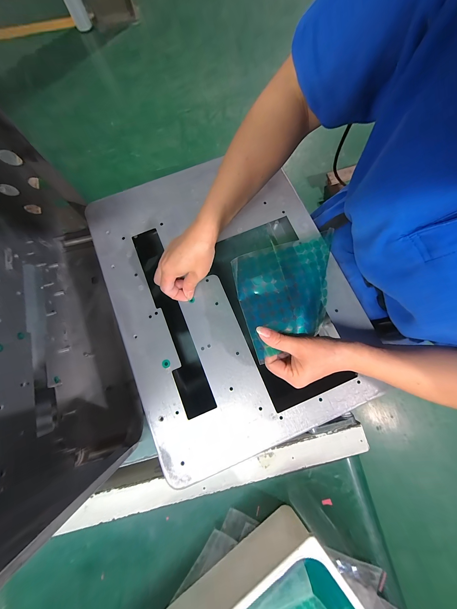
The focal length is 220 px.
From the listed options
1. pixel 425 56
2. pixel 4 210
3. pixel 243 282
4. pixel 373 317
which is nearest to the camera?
pixel 425 56

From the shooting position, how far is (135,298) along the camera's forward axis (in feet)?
1.110

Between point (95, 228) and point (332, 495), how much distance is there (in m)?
0.615

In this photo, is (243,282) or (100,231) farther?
(100,231)

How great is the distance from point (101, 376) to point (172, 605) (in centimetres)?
38.3

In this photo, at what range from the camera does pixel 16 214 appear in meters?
0.403

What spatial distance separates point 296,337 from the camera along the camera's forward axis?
0.262m

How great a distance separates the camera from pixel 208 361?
0.314 m

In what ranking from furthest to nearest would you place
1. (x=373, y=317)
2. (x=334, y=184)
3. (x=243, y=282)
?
1. (x=334, y=184)
2. (x=373, y=317)
3. (x=243, y=282)

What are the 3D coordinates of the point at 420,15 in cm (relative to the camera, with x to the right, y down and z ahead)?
(13.6, -20.4, 15.6)

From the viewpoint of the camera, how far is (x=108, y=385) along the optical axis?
43.9cm

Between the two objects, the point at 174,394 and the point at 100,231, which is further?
the point at 100,231

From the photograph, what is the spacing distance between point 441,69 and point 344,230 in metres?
0.193

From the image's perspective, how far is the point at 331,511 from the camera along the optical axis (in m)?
0.380

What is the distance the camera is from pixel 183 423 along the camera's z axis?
0.297m

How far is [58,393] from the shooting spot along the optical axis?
0.407 metres

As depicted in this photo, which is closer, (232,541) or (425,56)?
(425,56)

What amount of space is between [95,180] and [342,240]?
164.0 cm

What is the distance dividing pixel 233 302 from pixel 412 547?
151.0 cm

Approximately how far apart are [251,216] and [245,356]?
8.91 inches

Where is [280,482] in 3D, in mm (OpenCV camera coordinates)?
(91, 315, 390)

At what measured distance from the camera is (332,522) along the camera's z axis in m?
0.374

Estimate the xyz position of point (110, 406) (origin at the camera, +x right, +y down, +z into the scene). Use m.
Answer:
(-0.230, 0.199, 0.429)
